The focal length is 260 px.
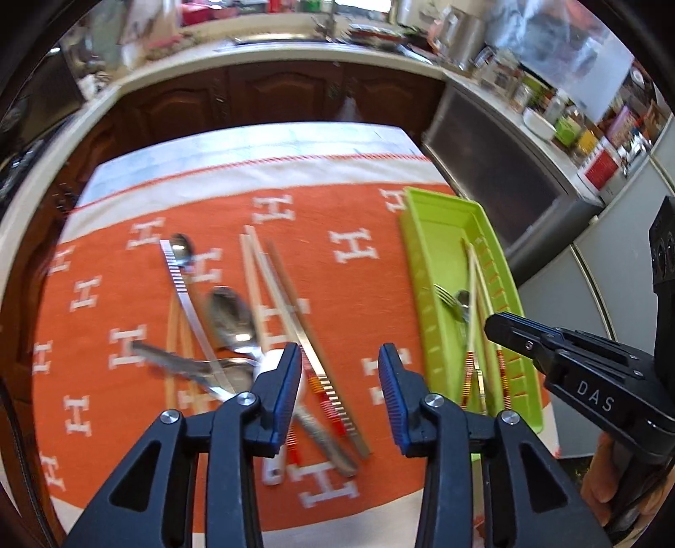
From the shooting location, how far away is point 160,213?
0.278 metres

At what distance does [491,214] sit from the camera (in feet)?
2.144

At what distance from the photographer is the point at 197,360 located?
0.671 feet

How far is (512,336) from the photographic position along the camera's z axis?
128mm

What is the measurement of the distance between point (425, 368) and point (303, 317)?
12.9cm

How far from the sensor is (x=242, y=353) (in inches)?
8.35

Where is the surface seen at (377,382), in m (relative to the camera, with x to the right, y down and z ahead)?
(0.038, 0.088, 0.223)

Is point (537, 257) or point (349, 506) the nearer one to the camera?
point (349, 506)

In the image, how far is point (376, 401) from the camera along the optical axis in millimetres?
215

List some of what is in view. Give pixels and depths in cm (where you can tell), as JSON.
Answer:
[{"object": "orange cloth", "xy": [139, 304], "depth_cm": 21.9}, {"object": "lime green tray", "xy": [426, 235]}]

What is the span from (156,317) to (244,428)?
0.705 feet

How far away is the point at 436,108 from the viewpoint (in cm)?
77.1

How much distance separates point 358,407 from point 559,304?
0.610 meters

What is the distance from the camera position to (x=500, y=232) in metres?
0.634

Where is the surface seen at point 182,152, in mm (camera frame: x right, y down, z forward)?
(-269, -234, 350)

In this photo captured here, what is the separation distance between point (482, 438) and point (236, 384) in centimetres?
19.0

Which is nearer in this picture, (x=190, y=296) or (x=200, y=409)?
(x=200, y=409)

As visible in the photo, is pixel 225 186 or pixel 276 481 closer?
pixel 276 481
